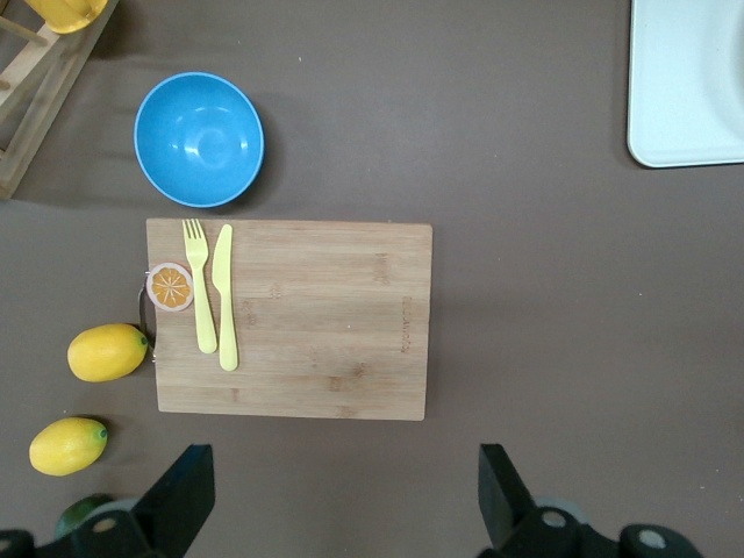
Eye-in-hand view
Moving the cutting board @ (331, 295) toward the orange @ (169, 279): is that a move to the left or to the right in this view?
left
Check this for me: is the orange @ (169, 279) narrower than 30 mm? (Y/N)
N
